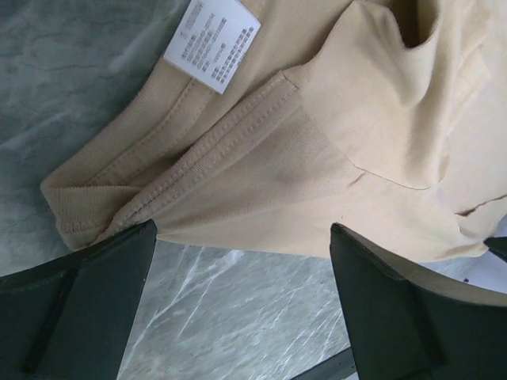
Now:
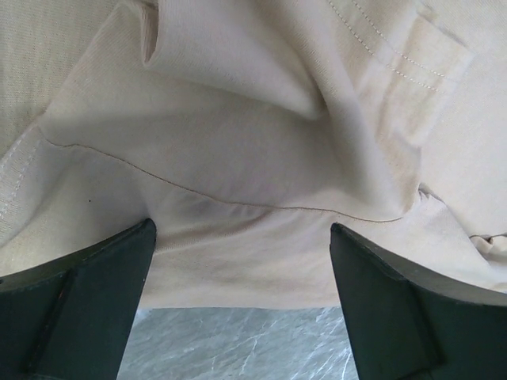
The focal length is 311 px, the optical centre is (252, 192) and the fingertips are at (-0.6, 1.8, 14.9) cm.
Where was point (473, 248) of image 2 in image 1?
[453, 220]
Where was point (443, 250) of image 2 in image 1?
[440, 216]
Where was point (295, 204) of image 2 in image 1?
[376, 171]
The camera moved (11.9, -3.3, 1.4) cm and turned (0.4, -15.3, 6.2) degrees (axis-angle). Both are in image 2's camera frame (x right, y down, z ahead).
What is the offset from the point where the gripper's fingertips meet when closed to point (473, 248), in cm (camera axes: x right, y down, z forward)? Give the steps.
In image 1: (453, 220)
Lens distortion: small
Without the rotation = (453, 220) rotated by (-0.4, 15.3, -6.2) degrees = (602, 197)
Shift in x = 602 - 473 = 129 px
Pixels from centre = 602 - 252 = 350 px
Depth = (focal length * move right - pixels from centre * move ahead) / shift = (311 * 11.9 - 350 * 1.4) / 129 = (3700.9 - 490) / 129 = 3210.9 / 129 = 24.9 cm
Right of the camera ≈ 17.9 cm
Down from the camera ≈ 4.6 cm
From the fingertips = (right, down, depth) - fingertips = (17.9, 4.6, 24.9) - (-0.6, 1.8, 14.9) = (18.5, 2.8, 10.0) cm
Between the fingers? no
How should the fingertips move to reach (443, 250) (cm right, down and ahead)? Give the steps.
In image 1: (440, 216)
Lens distortion: small
Without the rotation = (440, 216) rotated by (-0.4, 15.3, -6.2) degrees = (581, 194)
Shift in x = 581 - 443 = 138 px
Pixels from centre = 581 - 252 = 329 px
Depth = (focal length * move right - pixels from centre * move ahead) / shift = (311 * 11.9 - 329 * 1.4) / 138 = (3700.9 - 460.6) / 138 = 3240.3 / 138 = 23.5 cm
Right of the camera ≈ 14.6 cm
Down from the camera ≈ 4.5 cm
From the fingertips = (right, down, depth) - fingertips = (14.6, 4.5, 23.5) - (-0.6, 1.8, 14.9) = (15.2, 2.7, 8.6) cm
Between the fingers? no
